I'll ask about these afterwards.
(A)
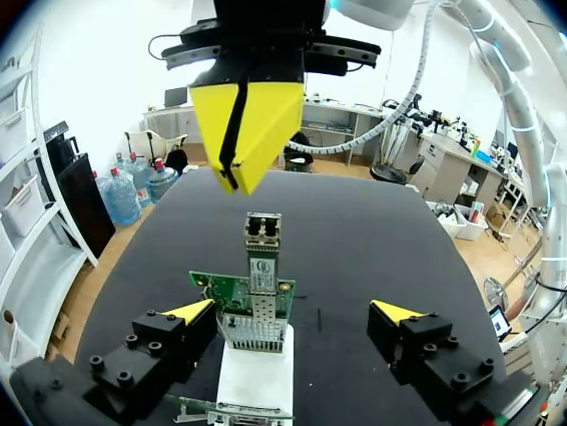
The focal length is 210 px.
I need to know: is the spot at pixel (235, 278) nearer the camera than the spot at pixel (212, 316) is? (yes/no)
no
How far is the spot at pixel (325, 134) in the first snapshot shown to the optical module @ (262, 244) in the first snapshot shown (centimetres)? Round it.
Estimated: 277 centimeters.
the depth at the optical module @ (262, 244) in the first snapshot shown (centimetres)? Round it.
About 10 centimeters.
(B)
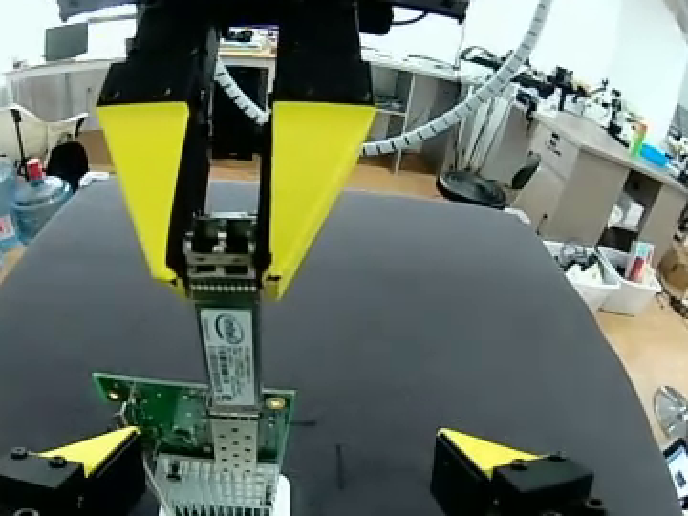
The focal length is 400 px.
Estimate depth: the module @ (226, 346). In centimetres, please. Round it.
Its depth is about 10 centimeters.
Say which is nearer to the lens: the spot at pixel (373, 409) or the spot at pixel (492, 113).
The spot at pixel (373, 409).
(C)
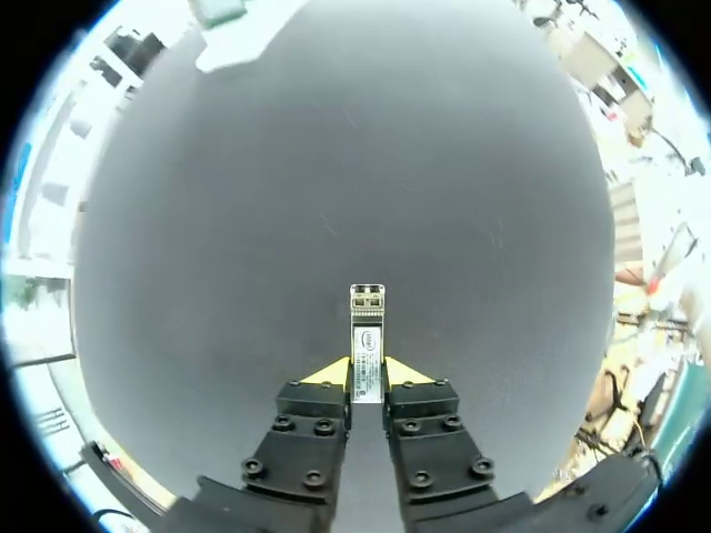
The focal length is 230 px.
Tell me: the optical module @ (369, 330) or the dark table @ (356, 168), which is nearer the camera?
Looks like the optical module.
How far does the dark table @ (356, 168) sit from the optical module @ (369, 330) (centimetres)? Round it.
The distance is about 9 centimeters.
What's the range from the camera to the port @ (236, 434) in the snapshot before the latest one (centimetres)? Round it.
About 12 centimeters from the camera.
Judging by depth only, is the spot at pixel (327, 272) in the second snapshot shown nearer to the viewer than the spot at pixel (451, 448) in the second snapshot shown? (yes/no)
no
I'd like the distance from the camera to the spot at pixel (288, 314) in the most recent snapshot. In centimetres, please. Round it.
Approximately 12 centimeters.
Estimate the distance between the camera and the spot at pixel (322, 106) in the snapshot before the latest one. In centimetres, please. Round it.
Roughly 10 centimeters from the viewpoint.
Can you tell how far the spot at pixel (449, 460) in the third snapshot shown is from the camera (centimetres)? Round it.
Close to 5 centimeters.
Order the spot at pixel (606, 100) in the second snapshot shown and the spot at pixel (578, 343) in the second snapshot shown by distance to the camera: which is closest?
The spot at pixel (578, 343) in the second snapshot shown is nearer the lens.
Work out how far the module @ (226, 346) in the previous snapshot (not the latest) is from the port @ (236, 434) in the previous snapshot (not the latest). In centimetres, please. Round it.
Best guess: 4 centimeters.
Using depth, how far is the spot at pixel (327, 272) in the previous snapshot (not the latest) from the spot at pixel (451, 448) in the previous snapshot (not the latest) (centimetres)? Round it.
They're about 32 centimeters apart.
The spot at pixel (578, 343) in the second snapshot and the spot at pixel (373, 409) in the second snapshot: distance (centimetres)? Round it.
Roughly 27 centimeters.
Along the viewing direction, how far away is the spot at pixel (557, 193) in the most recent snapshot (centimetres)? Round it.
12 centimeters, roughly.
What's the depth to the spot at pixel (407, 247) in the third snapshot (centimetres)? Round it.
About 12 centimeters from the camera.
